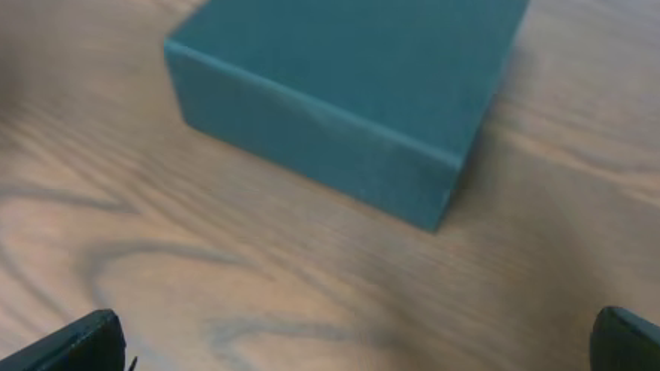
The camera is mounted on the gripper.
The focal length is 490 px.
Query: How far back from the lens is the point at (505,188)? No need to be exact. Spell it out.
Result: thirty-six centimetres
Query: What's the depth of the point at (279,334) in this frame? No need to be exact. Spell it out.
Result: twenty-nine centimetres
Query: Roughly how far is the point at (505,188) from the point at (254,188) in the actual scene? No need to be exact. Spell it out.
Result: nineteen centimetres
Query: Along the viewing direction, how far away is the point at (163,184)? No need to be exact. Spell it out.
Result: thirty-five centimetres
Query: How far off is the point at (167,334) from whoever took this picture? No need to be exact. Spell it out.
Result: twenty-nine centimetres
